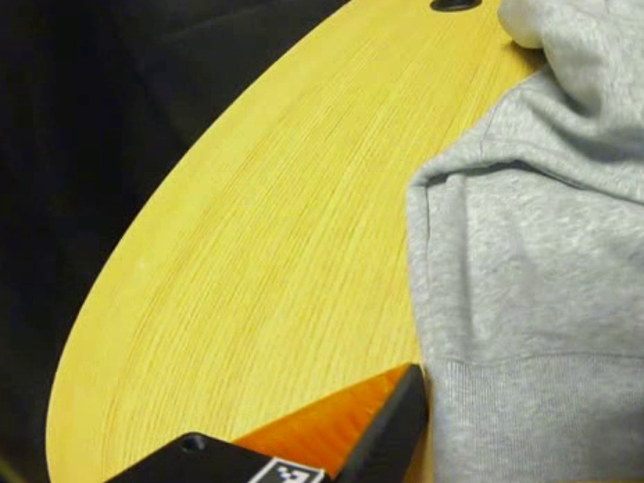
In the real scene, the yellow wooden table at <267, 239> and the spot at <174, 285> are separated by seven centimetres, point to point.
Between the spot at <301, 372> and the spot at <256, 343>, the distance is three centimetres.
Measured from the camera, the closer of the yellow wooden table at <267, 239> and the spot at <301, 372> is the spot at <301, 372>.
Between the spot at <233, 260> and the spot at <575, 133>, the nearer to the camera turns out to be the spot at <575, 133>.
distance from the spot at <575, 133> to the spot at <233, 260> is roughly twenty centimetres
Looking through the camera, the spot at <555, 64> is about nineteen centimetres away.
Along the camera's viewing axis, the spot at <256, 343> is twenty-one centimetres out.
